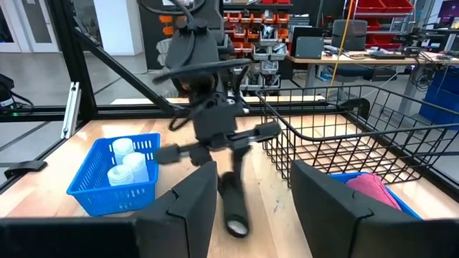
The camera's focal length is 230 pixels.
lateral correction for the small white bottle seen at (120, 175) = left
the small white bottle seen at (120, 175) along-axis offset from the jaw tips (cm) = 18.3
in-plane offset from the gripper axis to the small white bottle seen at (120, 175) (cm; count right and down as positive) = [-16.6, 11.7]
